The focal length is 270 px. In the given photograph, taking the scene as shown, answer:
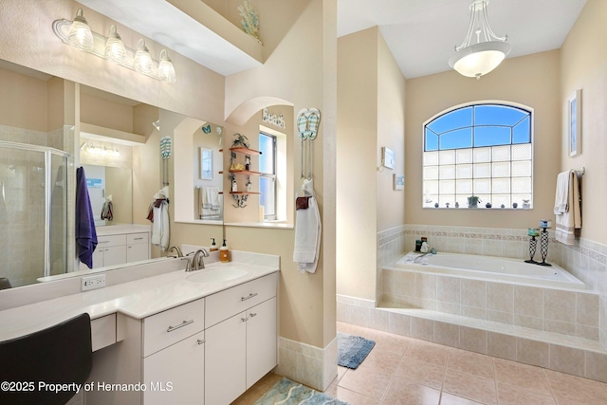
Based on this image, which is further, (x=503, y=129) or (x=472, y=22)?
(x=503, y=129)

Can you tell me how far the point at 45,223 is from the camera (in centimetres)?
149

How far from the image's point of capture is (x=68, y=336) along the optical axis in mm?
1104

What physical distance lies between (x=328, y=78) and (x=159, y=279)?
6.36 feet

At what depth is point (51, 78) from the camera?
1499 millimetres

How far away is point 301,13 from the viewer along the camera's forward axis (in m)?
2.14

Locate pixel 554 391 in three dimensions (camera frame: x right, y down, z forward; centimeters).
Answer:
(187, 141, 203)

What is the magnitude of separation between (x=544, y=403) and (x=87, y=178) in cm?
338

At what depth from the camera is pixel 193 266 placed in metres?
2.16

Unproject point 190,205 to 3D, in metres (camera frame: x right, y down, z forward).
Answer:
(-0.96, 0.02, 2.30)

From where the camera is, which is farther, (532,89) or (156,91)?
(532,89)

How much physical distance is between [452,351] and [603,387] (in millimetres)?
1006

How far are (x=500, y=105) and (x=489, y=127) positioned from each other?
0.31m

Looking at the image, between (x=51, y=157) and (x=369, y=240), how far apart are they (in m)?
2.74

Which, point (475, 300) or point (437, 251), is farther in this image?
point (437, 251)

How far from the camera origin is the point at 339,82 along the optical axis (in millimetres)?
3322

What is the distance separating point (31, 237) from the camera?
1.44 meters

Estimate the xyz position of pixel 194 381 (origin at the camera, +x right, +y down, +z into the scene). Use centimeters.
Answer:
(-61, 101, 154)

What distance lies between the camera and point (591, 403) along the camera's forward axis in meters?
1.91

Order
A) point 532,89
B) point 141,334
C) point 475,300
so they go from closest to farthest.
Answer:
point 141,334, point 475,300, point 532,89

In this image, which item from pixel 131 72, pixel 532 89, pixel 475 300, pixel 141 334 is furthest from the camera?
pixel 532 89

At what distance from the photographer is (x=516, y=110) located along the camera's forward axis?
3.78m

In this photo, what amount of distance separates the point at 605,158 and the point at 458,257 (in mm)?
1948
